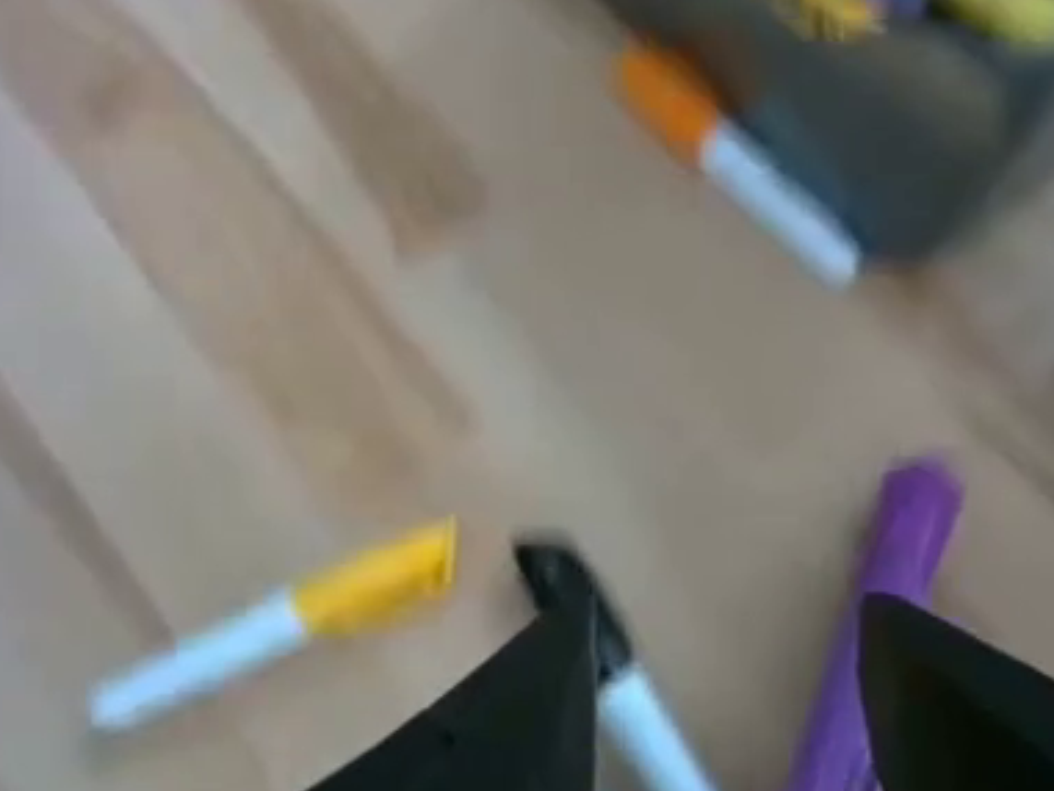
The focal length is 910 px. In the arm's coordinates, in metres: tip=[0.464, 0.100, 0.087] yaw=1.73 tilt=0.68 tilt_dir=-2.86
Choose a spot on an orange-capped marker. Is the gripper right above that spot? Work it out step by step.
Orange-capped marker: at (737, 164)
Where the gripper would land: (749, 710)
Error right in the image ≈ 0.001 m
Error up in the image ≈ 0.139 m
Image right, in the arm's axes = (cos(yaw), sin(yaw)) = (cos(1.73), sin(1.73)) = (-0.159, 0.987)
Image up, in the arm's axes = (-sin(yaw), cos(yaw)) = (-0.987, -0.159)
Move = error right · image right + error up · image up = 0.001 · (-0.159, 0.987) + 0.139 · (-0.987, -0.159) = (-0.137, -0.021) m
Target = tip + move = (0.464, 0.100) + (-0.137, -0.021) = (0.327, 0.079) m
Length of the move = √((-0.137)² + (-0.021)²) = 0.139 m
Lined up (within 0.02 m)? 0.139 ≥ 0.02, so no
